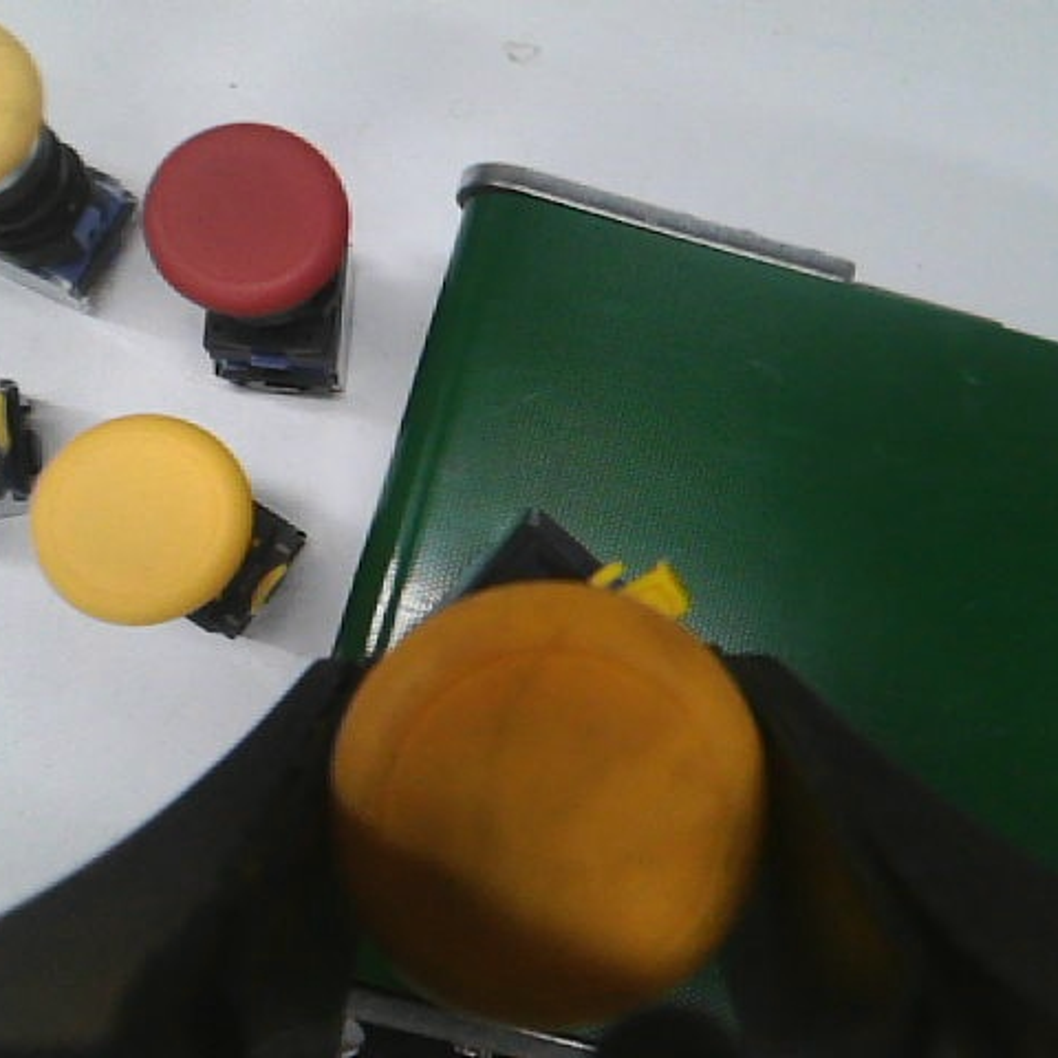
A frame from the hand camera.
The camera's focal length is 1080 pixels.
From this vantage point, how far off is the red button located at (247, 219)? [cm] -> 20.4 centimeters.
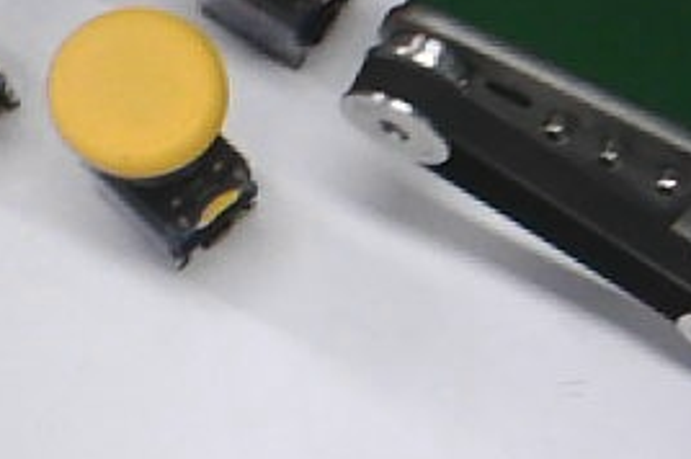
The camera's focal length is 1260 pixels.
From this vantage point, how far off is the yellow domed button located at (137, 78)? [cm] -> 26.9 centimeters.
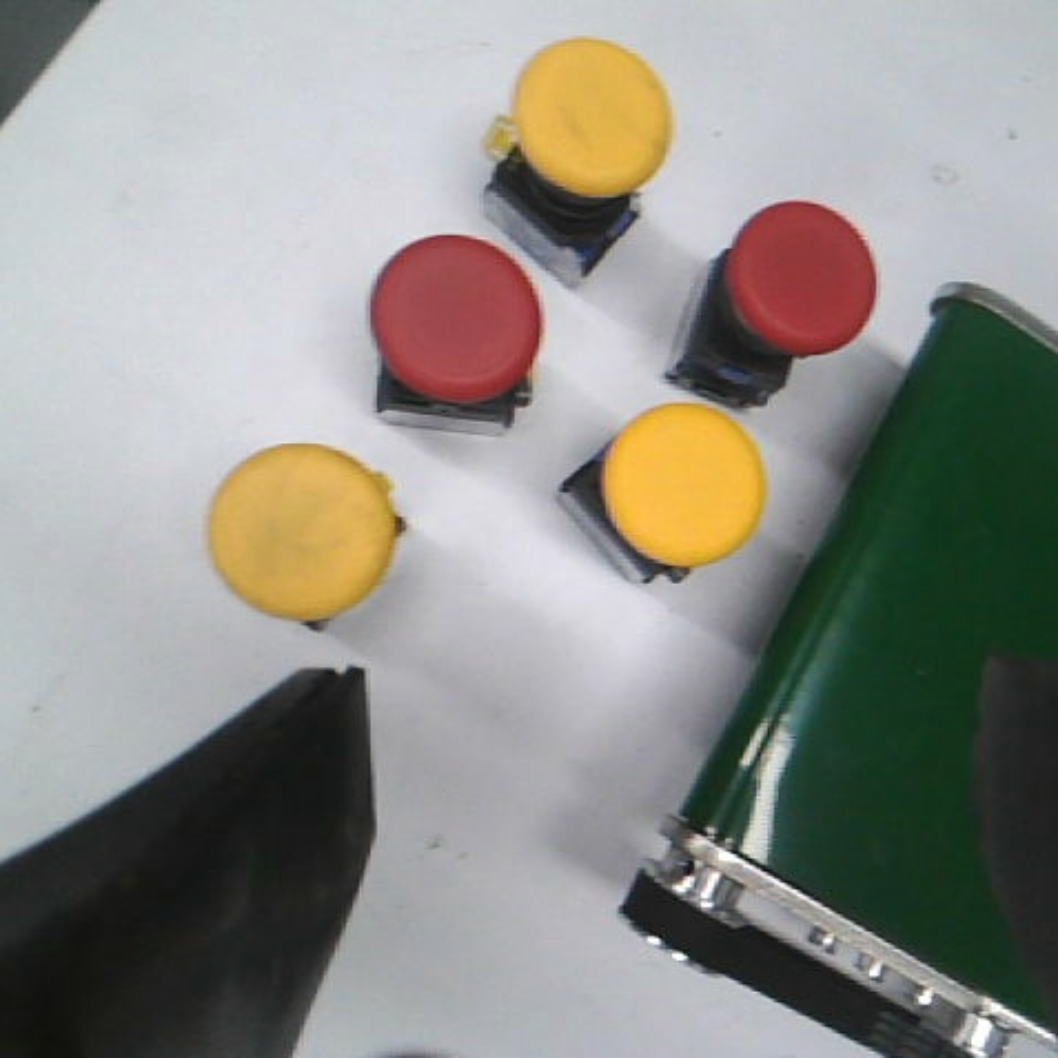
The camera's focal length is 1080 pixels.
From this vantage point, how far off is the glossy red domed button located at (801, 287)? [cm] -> 26.1 centimeters.
